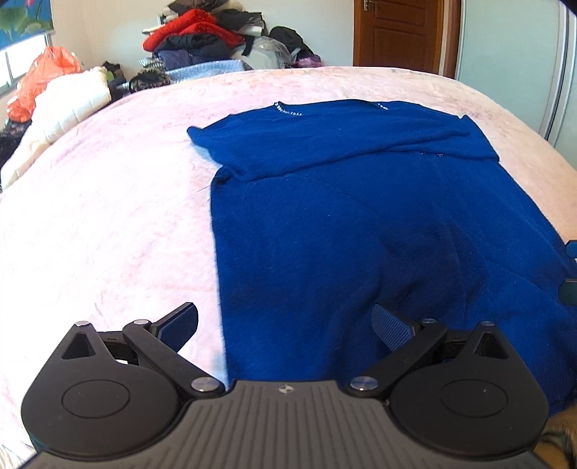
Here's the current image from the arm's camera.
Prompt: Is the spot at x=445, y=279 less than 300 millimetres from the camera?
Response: yep

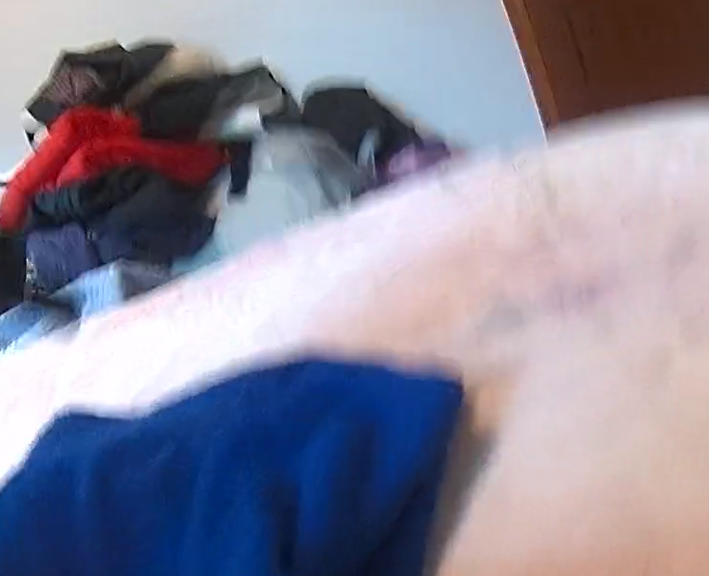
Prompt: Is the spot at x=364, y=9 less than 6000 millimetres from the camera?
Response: yep

